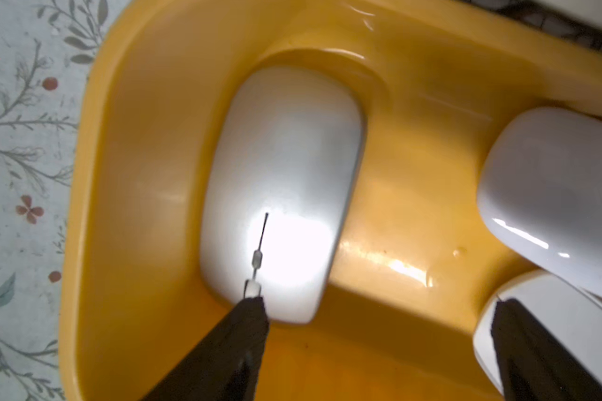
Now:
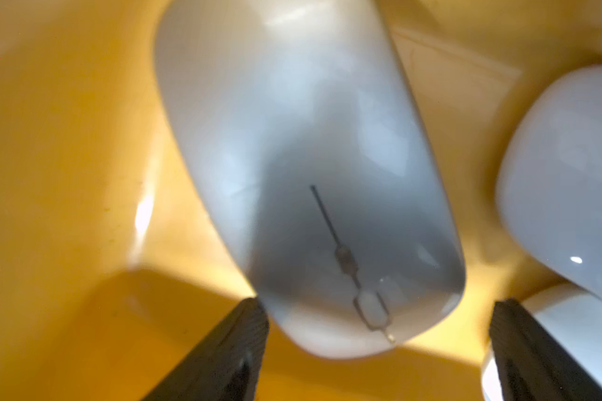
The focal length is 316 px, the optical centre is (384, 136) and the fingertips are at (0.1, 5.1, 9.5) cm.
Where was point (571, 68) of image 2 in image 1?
[528, 108]
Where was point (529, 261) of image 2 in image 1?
[508, 251]
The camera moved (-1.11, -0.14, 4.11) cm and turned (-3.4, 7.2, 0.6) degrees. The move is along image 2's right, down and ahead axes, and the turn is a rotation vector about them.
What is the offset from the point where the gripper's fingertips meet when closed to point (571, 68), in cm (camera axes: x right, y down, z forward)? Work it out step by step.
In image 1: (528, 108)
Lens distortion: small
With the camera's turn undone = (528, 108) rotated by (3.4, -7.2, -0.6) degrees = (483, 89)
Parallax in x = 483 - 571 = -88 px
Pixels from centre = 483 - 384 = 99 px
Depth = (focal length · move right - pixels from centre · move ahead) / parallax = (316 · (-1.11) - 99 · 4.11) / (-88) = (-350.76 - 406.89) / (-88) = -757.65 / (-88) = 8.6 cm
Right of the camera ≈ 5.1 cm
Down from the camera ≈ -1.7 cm
Offset = (right, down, depth) - fingertips = (5.1, -1.7, 8.6) - (0.1, 5.1, 9.5) = (5.0, -6.8, -0.9) cm
Between the fingers? no
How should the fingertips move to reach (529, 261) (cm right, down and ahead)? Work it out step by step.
In image 1: (508, 251)
Lens distortion: small
With the camera's turn undone = (508, 251) rotated by (3.4, -7.2, -0.6) degrees = (463, 225)
Parallax in x = 463 - 529 = -66 px
Pixels from centre = 463 - 384 = 79 px
Depth = (focal length · move right - pixels from centre · move ahead) / parallax = (316 · (-1.11) - 79 · 4.11) / (-66) = (-350.76 - 324.69) / (-66) = -675.45 / (-66) = 10.2 cm
Right of the camera ≈ 4.7 cm
Down from the camera ≈ 3.8 cm
Offset = (right, down, depth) - fingertips = (4.7, 3.8, 10.2) - (0.1, 5.1, 9.5) = (4.6, -1.3, 0.7) cm
Between the fingers? maybe
